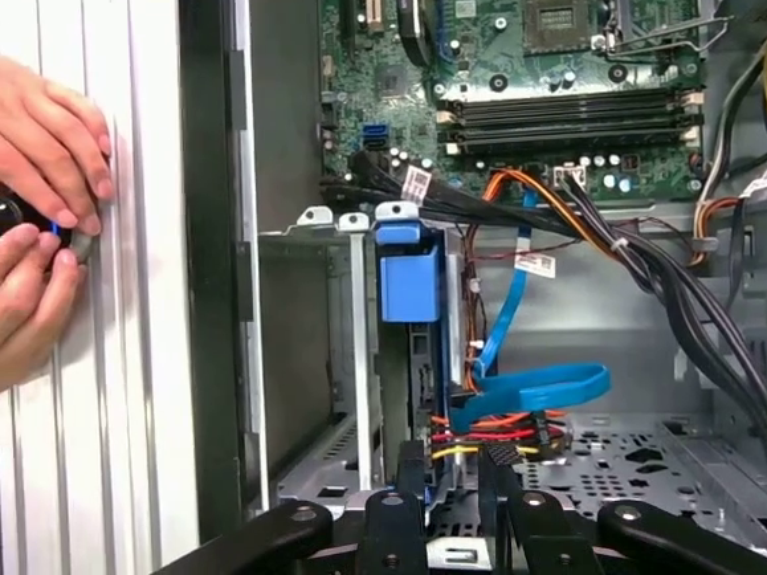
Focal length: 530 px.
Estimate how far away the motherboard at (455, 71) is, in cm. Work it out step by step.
True size ~ 24.4 cm
Opposite edges: (322, 71), (701, 71)
Size in the image = 701 - 322 = 379 px
Distance = focal length * true size / size in the image = 530 * 24.4 / 379 = 34.1 cm
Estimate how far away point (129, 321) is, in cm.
40.7
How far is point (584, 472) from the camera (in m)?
0.284
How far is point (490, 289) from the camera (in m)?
0.360
